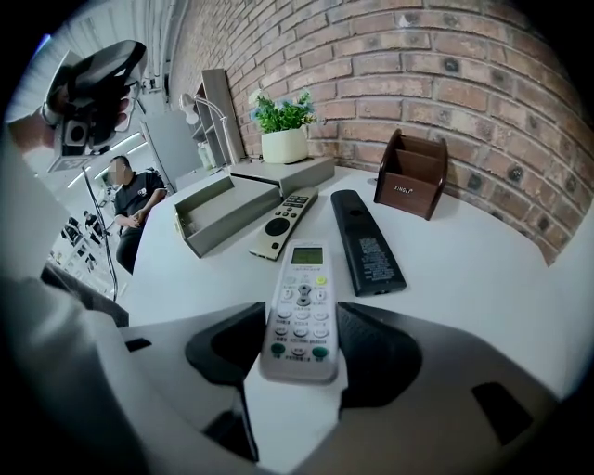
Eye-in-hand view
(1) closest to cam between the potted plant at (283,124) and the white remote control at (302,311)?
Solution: the white remote control
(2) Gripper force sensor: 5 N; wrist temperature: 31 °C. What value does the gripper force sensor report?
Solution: The gripper force sensor reports 5 N.
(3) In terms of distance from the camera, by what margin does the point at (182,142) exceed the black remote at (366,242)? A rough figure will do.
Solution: approx. 107 centimetres
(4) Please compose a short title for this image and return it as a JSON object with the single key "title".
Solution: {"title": "Gripper Among Remote Controls on a White Table"}
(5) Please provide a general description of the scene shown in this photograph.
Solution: A gripper is positioned around a white remote control on a white table, with two further remotes lying nearby. A grey open box, a potted plant and a brown desk organiser stand towards the back, beside a brick wall. On the left, a seated person in dark clothing is visible in the background.
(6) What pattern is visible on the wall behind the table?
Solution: A brick pattern
